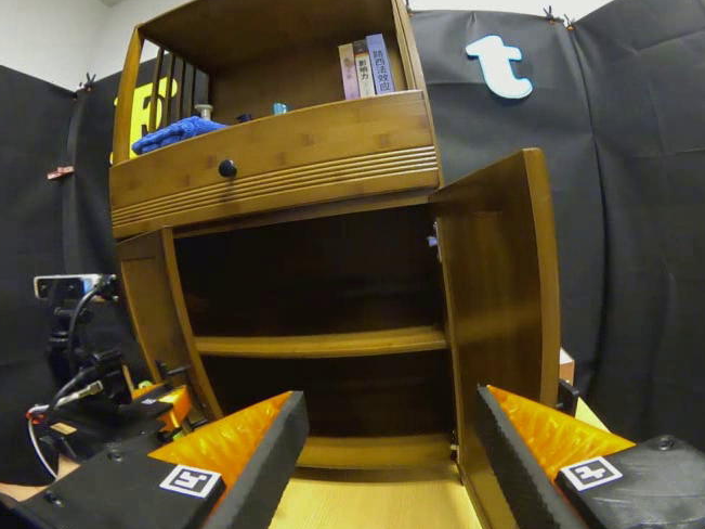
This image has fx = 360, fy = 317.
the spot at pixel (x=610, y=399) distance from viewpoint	0.930 m
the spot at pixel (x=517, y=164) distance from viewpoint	0.158 m
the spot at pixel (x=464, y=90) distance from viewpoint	0.910 m
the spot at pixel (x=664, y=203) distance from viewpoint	0.674 m
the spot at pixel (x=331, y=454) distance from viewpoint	0.616 m
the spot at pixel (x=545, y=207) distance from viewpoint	0.149 m
